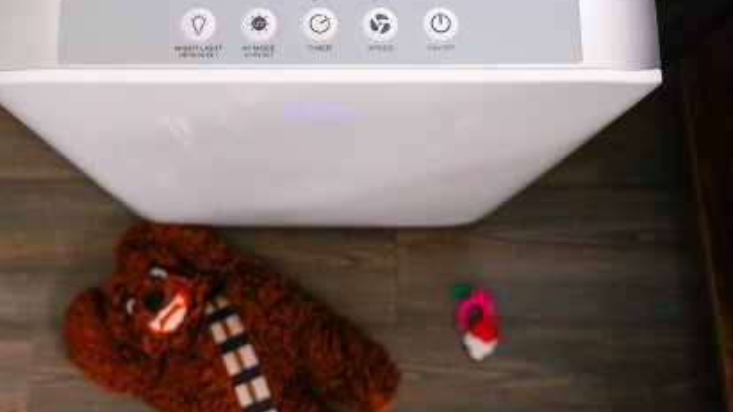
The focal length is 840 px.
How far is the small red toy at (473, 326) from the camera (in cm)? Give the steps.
Edge pixels: (464, 283), (481, 360)
Real size ~ 9.6 cm
Size in pixels = sqrt((481 - 464)**2 + (360 - 283)**2) = 79 px
Depth = focal length * real size / size in pixels = 840 * 9.6 / 79 = 102.1 cm
